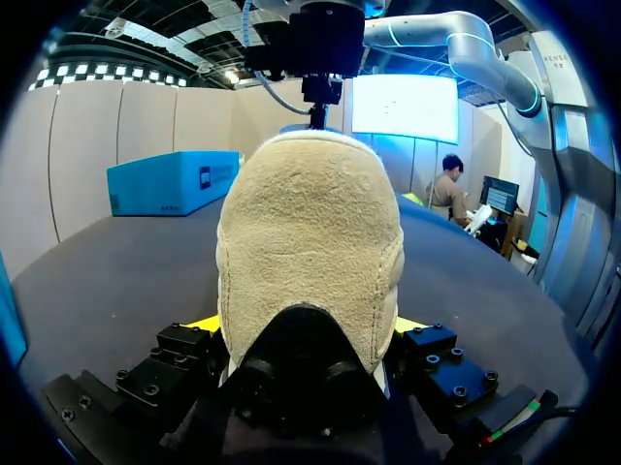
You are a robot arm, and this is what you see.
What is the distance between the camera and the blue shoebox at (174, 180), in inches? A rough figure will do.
Maybe 14 inches.
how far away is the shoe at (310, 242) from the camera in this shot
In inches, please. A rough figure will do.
The camera is 3 inches from the shoe at (310, 242).
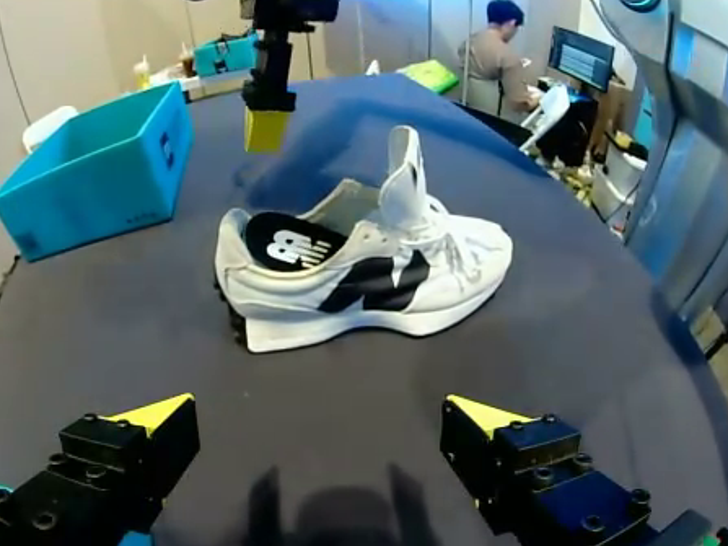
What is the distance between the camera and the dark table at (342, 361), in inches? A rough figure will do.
Maybe 12 inches.
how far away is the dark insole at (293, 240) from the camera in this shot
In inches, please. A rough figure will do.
The camera is 11 inches from the dark insole at (293, 240).
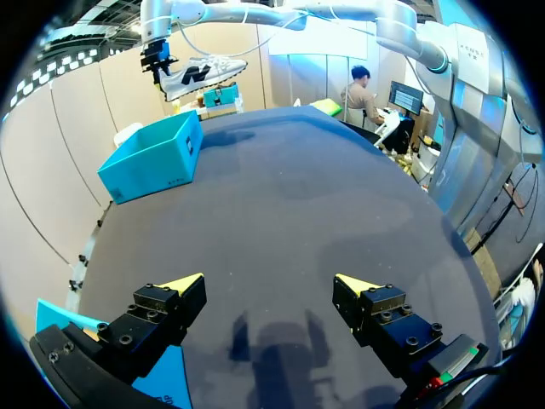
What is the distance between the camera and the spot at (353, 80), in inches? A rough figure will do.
Maybe 58 inches.
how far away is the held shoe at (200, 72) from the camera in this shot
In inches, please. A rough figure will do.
The camera is 16 inches from the held shoe at (200, 72).
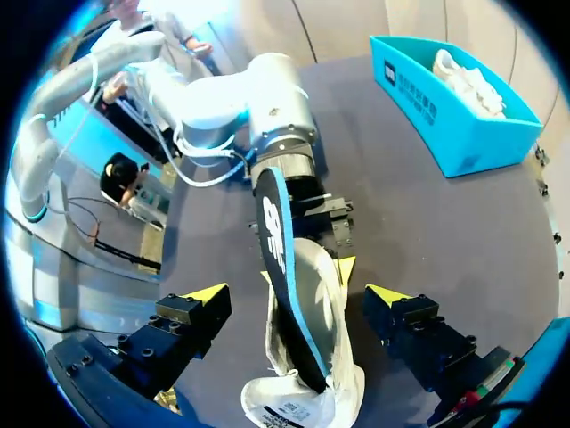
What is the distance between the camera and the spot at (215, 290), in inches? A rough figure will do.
Maybe 4 inches.
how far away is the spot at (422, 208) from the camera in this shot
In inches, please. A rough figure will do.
The camera is 10 inches from the spot at (422, 208).
